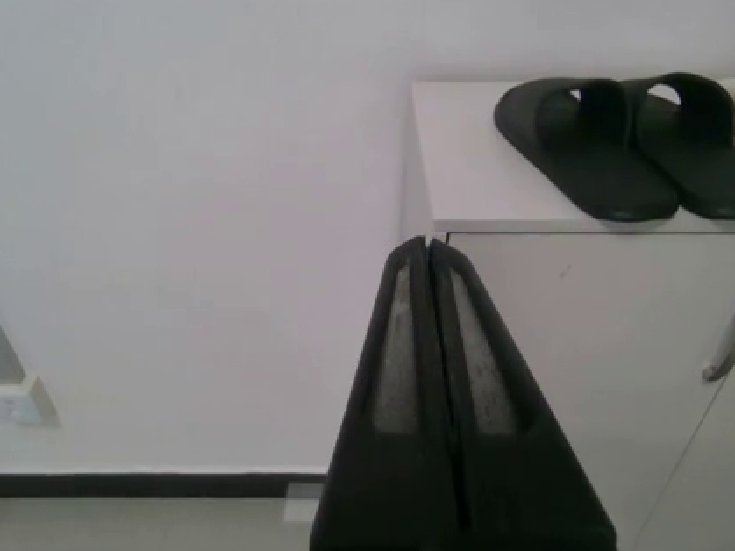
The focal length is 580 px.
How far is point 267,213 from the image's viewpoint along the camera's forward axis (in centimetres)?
59.7

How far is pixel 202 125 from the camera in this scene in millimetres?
540

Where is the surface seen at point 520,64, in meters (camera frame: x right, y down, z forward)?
(0.139, -0.193, 0.516)

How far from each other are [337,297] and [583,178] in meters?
0.38

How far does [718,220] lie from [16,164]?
59.8 cm

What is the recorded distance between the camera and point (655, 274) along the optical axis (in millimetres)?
341

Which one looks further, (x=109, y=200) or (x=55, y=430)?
(x=55, y=430)

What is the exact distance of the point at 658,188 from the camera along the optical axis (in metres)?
0.32

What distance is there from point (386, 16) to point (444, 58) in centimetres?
6.3

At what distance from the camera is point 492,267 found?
13.00 inches

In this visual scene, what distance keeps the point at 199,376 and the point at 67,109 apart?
0.36 meters

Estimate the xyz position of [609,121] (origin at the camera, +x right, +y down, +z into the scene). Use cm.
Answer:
(16.3, -10.3, 37.8)

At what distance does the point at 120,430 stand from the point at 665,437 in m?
0.69

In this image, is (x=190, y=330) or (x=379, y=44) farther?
(x=190, y=330)

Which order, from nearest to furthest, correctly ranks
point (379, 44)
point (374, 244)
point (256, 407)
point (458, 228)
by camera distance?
point (458, 228)
point (379, 44)
point (374, 244)
point (256, 407)

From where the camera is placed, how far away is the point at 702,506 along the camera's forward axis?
51.0 cm

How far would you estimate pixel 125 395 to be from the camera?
29.88 inches

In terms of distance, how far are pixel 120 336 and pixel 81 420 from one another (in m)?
0.18

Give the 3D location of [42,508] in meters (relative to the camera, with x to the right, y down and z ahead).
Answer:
(-0.496, 0.356, 0.870)

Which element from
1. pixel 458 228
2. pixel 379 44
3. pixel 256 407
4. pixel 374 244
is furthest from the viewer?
pixel 256 407

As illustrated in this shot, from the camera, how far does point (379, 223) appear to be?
0.60 meters

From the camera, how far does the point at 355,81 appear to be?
1.707ft

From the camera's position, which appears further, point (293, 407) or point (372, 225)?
point (293, 407)
